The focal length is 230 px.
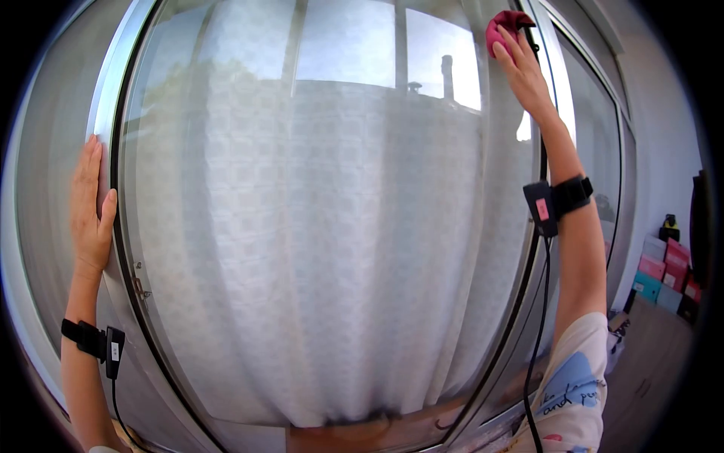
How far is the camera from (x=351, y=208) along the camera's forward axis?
0.381 metres

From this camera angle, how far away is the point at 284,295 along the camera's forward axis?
0.451 metres

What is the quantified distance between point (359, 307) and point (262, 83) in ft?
1.483

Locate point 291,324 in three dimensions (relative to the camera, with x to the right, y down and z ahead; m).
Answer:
(-0.141, 0.212, 0.473)

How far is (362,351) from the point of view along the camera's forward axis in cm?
50.6

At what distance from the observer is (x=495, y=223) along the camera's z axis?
0.512 metres

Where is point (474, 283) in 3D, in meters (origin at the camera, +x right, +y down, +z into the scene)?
(0.334, 0.153, 0.580)

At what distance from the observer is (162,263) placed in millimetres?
342

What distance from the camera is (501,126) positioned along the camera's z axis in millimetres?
435

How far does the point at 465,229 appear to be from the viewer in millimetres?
397

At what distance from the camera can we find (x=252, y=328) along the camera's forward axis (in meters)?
0.382

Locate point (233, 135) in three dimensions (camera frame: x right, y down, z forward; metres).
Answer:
(-0.189, -0.145, 0.305)

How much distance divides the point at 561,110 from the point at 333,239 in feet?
1.560

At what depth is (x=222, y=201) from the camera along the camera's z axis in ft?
1.055

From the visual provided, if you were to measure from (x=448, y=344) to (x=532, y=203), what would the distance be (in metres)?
0.505
